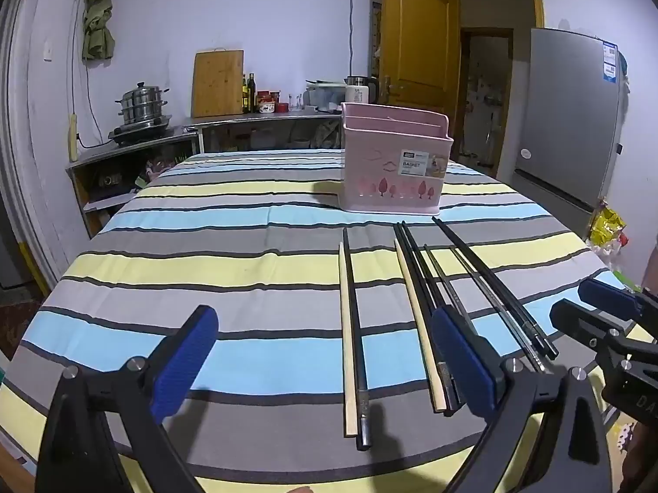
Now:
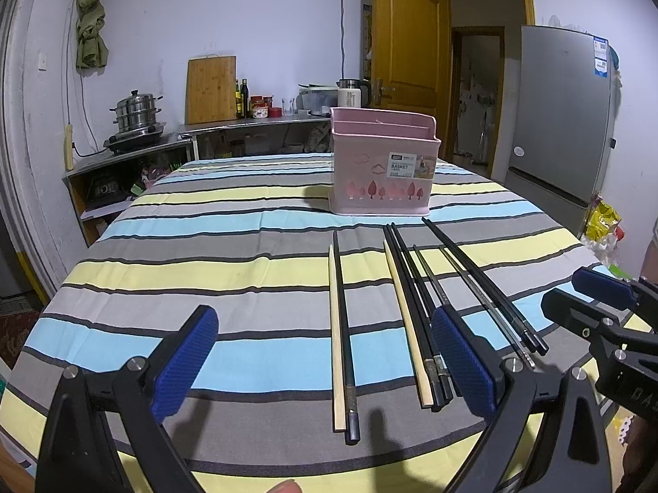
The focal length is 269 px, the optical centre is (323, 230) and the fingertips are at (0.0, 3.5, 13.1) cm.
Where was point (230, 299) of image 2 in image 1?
[237, 296]
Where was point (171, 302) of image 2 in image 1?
[174, 297]
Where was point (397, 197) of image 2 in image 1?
[408, 195]
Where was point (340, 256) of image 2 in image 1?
[351, 254]
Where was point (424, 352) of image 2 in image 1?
[437, 354]
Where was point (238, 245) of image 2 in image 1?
[245, 240]
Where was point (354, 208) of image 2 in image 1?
[364, 205]
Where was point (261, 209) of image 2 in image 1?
[269, 203]
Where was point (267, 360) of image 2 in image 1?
[275, 361]
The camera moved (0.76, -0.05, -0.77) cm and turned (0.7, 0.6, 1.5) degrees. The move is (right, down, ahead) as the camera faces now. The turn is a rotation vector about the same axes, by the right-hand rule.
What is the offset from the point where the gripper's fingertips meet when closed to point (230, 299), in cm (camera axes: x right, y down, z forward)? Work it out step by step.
In image 1: (237, 296)
Lens distortion: small
With the camera's turn undone = (237, 296) rotated by (-0.7, -0.6, -1.5) degrees = (235, 302)
Parallax in x = 235 - 230 = 5 px, too small to triangulate
Depth ≈ 21.8 cm
Right of the camera ≈ -8.1 cm
Down from the camera ≈ 6.0 cm
From the fingertips = (right, down, depth) - fingertips = (-8.1, 6.0, 21.8) - (0.0, 3.5, 13.1) = (-8.1, 2.5, 8.7) cm
Would the fingertips close on that exact spot? no
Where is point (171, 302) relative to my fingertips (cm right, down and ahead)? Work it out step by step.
In image 1: (174, 297)
Lens distortion: too large to triangulate
Depth ≈ 20.9 cm
Right of the camera ≈ -13.7 cm
Down from the camera ≈ 6.4 cm
From the fingertips = (right, down, depth) - fingertips = (-13.7, 6.4, 20.9) - (0.0, 3.5, 13.1) = (-13.7, 2.9, 7.8) cm
Would the fingertips close on that exact spot? no
